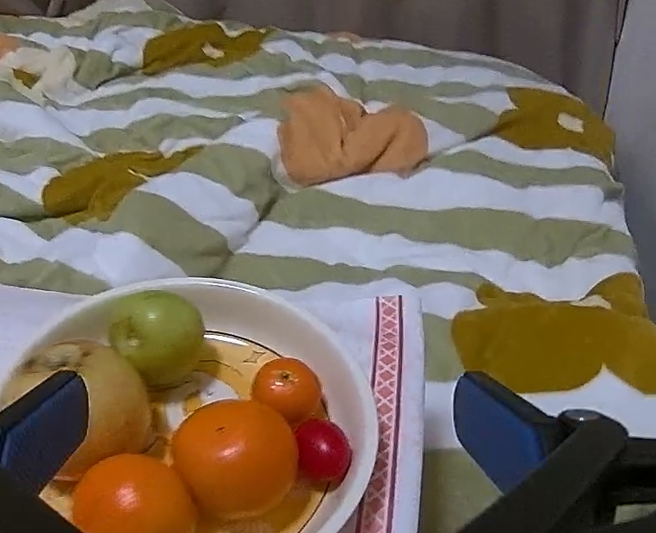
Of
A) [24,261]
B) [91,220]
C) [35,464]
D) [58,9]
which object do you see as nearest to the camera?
[35,464]

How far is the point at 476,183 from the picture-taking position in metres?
0.857

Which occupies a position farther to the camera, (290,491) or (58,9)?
(58,9)

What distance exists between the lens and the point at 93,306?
36.0 cm

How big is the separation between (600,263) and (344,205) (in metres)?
0.333

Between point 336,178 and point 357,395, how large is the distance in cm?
57.5

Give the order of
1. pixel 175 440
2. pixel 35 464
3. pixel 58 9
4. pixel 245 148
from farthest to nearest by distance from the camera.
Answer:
pixel 58 9, pixel 245 148, pixel 175 440, pixel 35 464

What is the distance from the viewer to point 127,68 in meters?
1.087

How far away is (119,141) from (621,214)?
2.374ft

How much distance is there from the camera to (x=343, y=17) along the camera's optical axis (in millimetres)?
1364

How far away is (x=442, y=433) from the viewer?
50.2cm

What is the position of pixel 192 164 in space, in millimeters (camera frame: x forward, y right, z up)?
(806, -173, 131)

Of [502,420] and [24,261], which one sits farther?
[24,261]

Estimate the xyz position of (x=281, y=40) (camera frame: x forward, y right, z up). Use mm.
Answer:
(1191, -86, 437)

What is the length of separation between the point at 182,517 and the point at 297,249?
0.534m

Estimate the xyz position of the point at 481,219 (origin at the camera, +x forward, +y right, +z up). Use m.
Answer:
(0.802, 0.196, 0.059)

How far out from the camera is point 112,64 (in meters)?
1.078

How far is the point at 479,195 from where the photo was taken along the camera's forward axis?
0.839 meters

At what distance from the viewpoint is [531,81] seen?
115.1 centimetres

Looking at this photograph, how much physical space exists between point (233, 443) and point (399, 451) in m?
0.100

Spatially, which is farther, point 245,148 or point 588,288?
point 245,148

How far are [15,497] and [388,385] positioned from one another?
0.315 m

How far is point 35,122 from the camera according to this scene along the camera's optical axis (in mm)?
893
